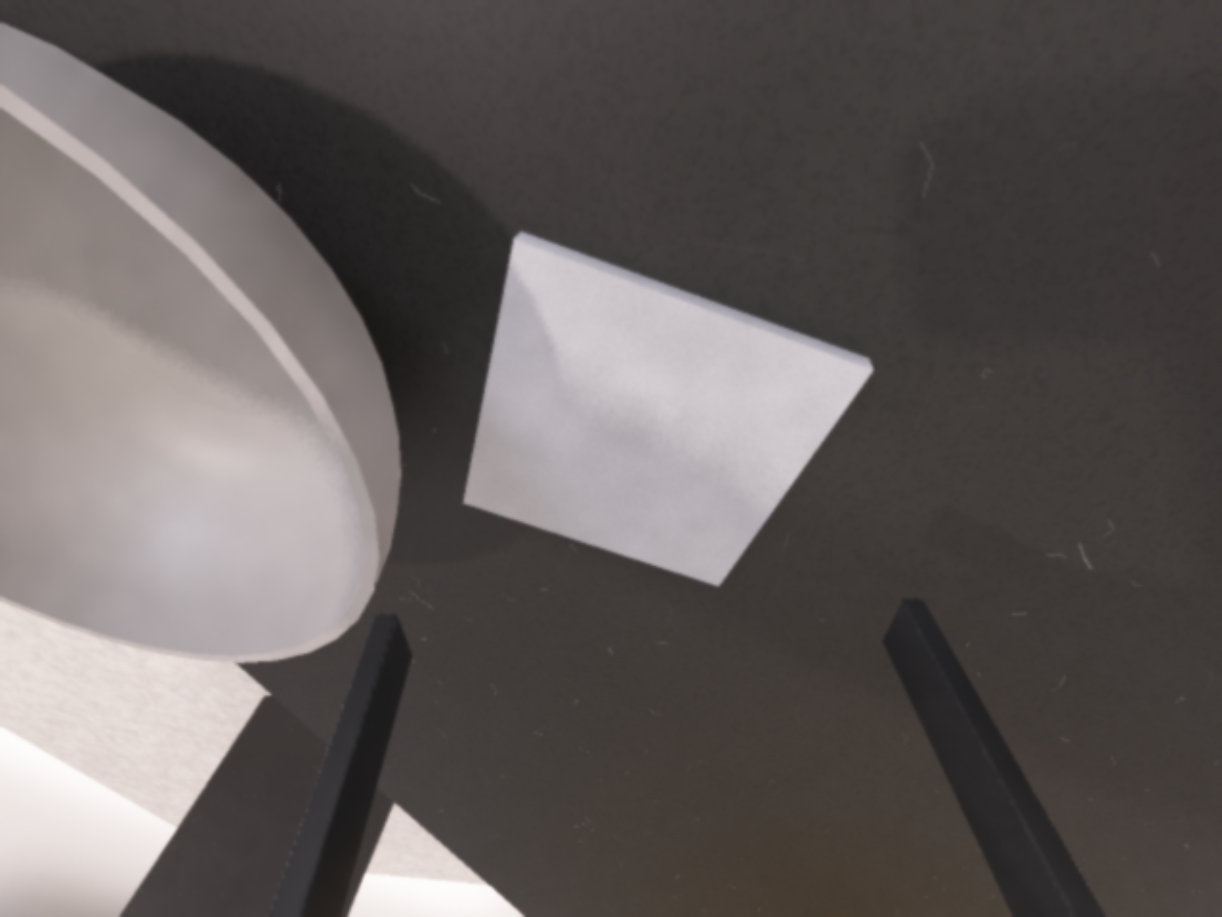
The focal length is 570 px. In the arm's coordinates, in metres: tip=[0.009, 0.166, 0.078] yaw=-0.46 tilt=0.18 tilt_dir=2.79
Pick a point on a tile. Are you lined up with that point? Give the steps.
Tile: pixel (646, 411)
Going straight down, the gripper lands at: (668, 464)
Error right in the image: about -0.007 m
Error up in the image: about 0.017 m
Image right, in the arm's axes = (cos(yaw), sin(yaw)) = (cos(-0.46), sin(-0.46)) = (0.896, -0.444)
Image up, in the arm's axes = (-sin(yaw), cos(yaw)) = (0.444, 0.896)
Move = error right * image right + error up * image up = -0.007 * (0.896, -0.444) + 0.017 * (0.444, 0.896) = (0.001, 0.018) m
Goal = tip + move = (0.009, 0.166) + (0.001, 0.018) = (0.010, 0.184) m
Distance to move = sqrt(0.001^2 + 0.018^2) = 0.018 m
Lined up (within 0.02 m)? 0.018 < 0.02, so yes
